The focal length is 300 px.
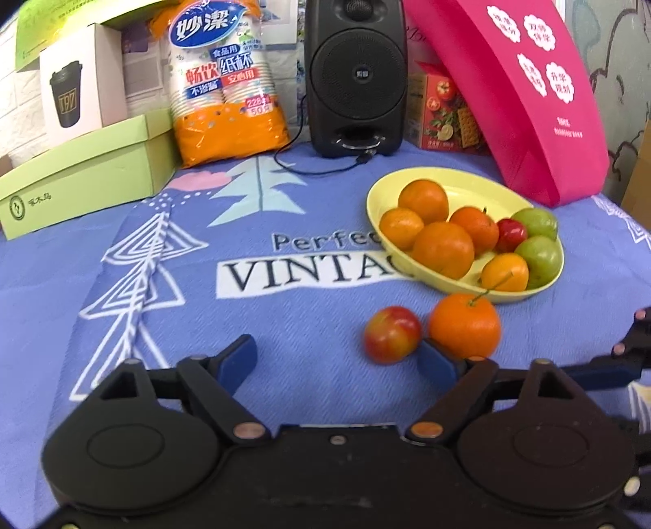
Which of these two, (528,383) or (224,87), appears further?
(224,87)

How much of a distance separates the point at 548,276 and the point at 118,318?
0.986ft

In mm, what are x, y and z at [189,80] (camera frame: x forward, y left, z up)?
(284, 177, 228)

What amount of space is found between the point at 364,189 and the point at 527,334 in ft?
0.676

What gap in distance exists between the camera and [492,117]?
0.302 meters

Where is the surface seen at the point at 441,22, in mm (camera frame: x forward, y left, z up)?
(290, -142, 333)

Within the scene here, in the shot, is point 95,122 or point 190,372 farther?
point 95,122

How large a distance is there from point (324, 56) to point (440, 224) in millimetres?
244

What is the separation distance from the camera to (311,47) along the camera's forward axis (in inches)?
11.04

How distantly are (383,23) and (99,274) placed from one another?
391mm

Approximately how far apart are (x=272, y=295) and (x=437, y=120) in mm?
340

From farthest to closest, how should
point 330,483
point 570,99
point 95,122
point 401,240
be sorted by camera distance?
point 570,99
point 95,122
point 401,240
point 330,483

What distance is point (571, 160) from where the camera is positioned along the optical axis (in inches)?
12.12

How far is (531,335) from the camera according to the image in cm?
16.4

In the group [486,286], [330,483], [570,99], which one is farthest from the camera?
[570,99]

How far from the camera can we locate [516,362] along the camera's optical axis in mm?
149

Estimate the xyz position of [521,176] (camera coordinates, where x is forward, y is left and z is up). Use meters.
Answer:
(0.302, -0.222, 0.111)

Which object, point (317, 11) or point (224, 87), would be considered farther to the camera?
point (224, 87)

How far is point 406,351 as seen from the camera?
0.145 m

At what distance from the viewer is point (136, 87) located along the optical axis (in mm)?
320

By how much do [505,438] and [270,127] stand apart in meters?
0.388

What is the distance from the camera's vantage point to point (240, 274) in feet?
0.645

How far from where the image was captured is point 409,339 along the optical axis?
144 mm
